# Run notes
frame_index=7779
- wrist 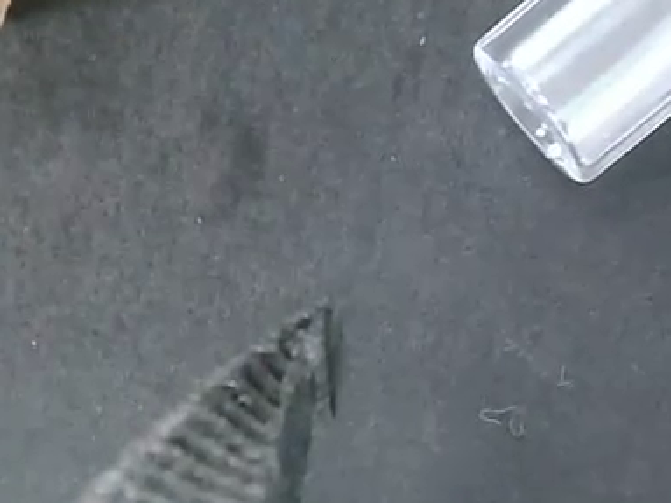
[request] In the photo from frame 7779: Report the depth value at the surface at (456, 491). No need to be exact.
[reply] approximately 23 cm
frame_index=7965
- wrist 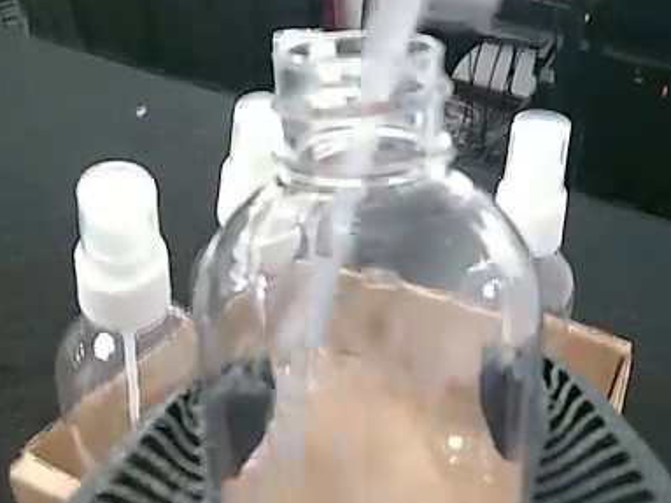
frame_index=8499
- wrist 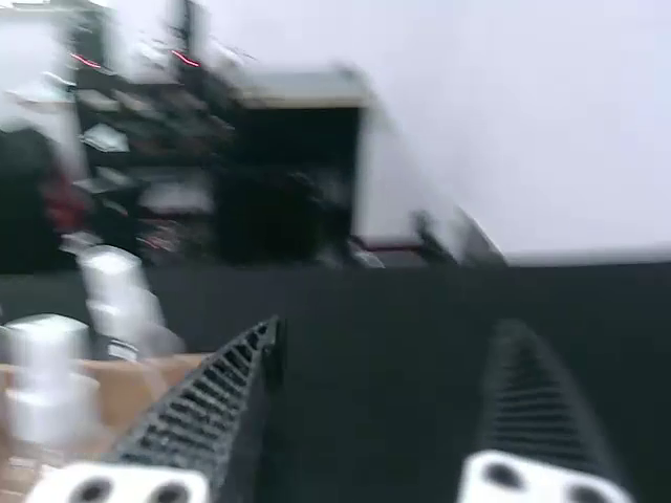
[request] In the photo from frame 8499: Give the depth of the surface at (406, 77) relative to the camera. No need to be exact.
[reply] approximately 152 cm
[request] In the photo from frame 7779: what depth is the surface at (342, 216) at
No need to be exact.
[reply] approximately 21 cm
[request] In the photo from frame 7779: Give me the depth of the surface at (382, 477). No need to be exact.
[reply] approximately 23 cm
